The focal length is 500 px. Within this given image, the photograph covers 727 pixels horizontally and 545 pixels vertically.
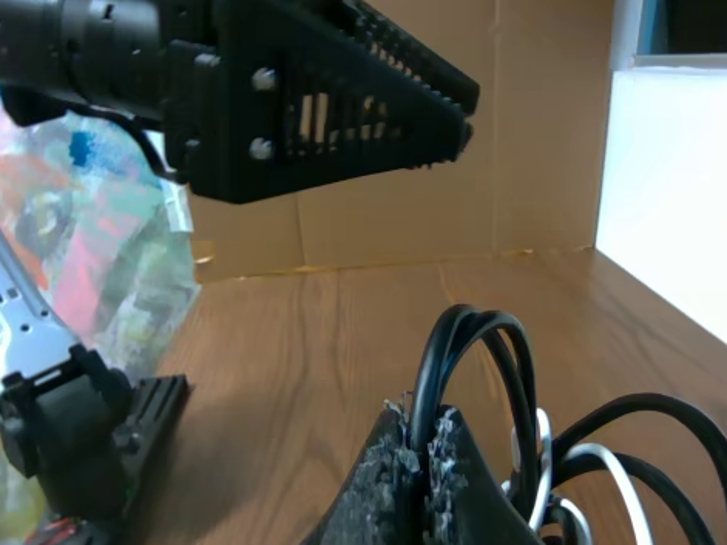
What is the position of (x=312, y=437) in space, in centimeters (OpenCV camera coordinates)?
(-5.6, 18.6, 57.1)

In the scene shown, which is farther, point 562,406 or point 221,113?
point 562,406

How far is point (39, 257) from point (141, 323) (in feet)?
0.707

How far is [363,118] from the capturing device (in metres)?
0.159

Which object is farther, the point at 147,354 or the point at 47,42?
the point at 147,354

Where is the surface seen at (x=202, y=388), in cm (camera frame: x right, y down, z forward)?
(-21.0, 15.3, 68.3)

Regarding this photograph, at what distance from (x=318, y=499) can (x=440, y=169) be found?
64.9 cm

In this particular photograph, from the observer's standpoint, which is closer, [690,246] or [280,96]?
[280,96]

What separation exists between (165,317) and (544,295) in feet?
2.438

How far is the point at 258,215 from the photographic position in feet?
3.220

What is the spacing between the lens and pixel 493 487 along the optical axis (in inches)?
2.68

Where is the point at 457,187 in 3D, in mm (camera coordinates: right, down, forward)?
(184, -165, 961)

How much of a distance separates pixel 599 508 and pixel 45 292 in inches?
40.16

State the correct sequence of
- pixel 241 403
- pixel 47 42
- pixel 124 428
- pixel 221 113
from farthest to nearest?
1. pixel 241 403
2. pixel 124 428
3. pixel 47 42
4. pixel 221 113

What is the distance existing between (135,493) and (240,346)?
29.6 cm

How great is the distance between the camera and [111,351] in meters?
1.071

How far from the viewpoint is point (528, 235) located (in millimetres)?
999

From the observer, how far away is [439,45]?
864mm

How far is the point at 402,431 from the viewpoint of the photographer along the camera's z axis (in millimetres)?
86

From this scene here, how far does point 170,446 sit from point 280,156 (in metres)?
0.513

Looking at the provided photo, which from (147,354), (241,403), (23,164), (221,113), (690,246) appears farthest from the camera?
(147,354)

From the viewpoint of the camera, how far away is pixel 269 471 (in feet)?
1.742

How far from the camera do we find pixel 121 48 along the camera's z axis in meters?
0.191
